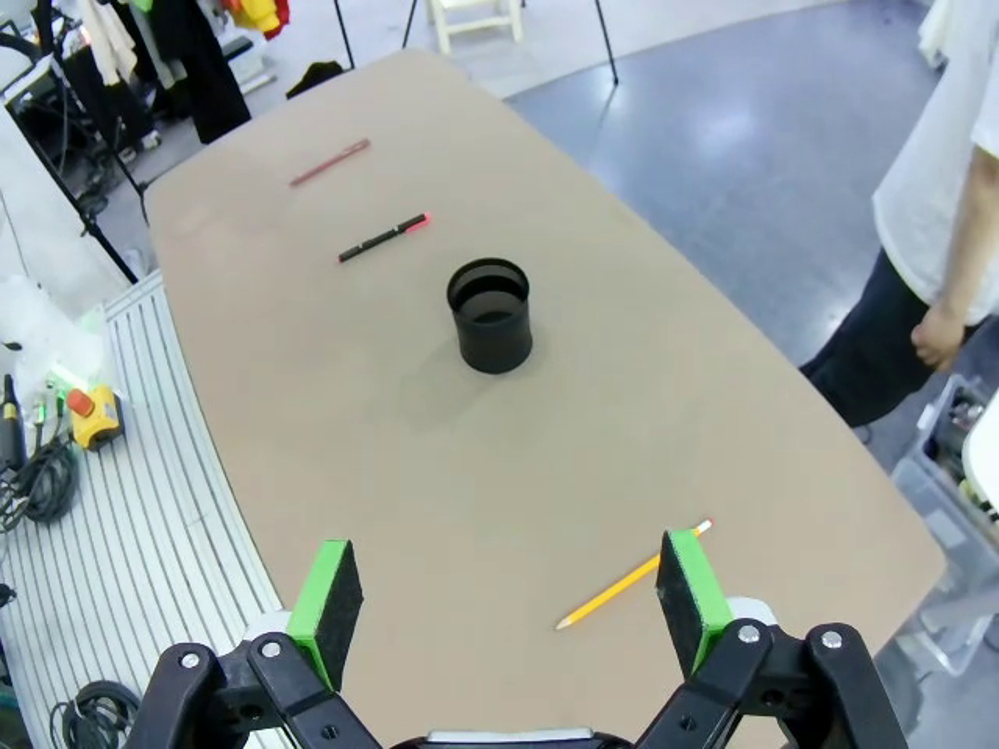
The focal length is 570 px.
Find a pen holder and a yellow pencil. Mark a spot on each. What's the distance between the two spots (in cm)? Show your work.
Pen holder: pixel (487, 289), depth ~ 58.9 cm
Yellow pencil: pixel (587, 607), depth ~ 49.5 cm
Offset in the image plane ~ 32.1 cm
Depth offset = 58.9 - 49.5 = 9.4 cm
Total distance = sqrt(offset in the image plane**2 + depth offset**2) = sqrt(32.1**2 + 9.4**2) = 33.4 cm
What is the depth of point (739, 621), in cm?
9.7
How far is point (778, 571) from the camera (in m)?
0.49
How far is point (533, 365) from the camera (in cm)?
62.0
